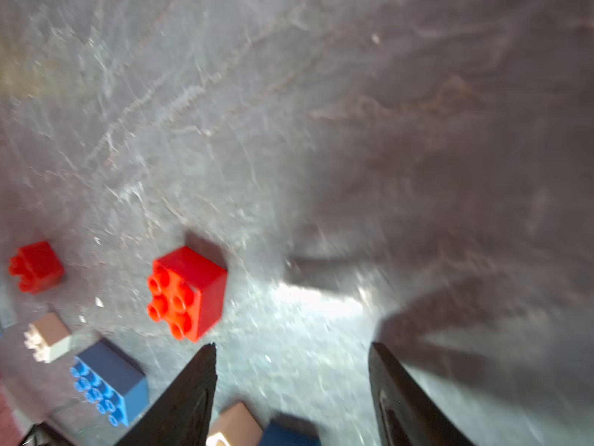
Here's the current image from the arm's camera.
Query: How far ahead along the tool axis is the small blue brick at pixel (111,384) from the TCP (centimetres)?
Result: About 5.6 cm
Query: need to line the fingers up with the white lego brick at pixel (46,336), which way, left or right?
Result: Left
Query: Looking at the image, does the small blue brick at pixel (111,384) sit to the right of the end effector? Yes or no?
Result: No
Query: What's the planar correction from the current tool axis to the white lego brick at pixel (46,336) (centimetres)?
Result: Left: 24.0 cm, down: 11.9 cm
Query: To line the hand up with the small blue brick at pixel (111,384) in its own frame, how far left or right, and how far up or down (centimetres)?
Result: Left: 13.8 cm, down: 10.6 cm
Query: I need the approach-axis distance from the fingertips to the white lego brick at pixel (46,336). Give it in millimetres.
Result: About 107 mm
